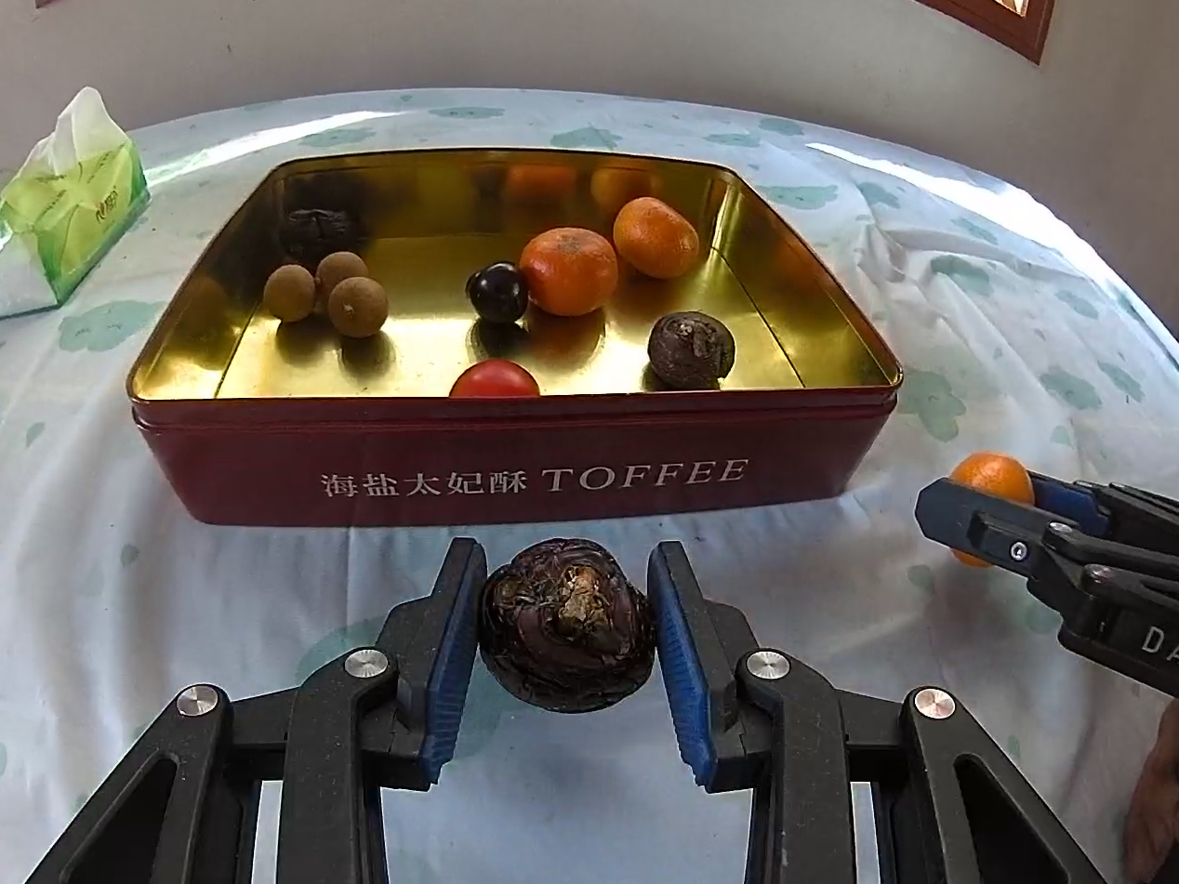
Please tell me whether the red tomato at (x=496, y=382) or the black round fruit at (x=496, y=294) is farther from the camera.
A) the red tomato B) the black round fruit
B)
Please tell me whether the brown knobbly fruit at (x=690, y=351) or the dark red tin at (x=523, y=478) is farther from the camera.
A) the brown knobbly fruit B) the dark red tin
A)
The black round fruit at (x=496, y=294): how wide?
2.3 cm.
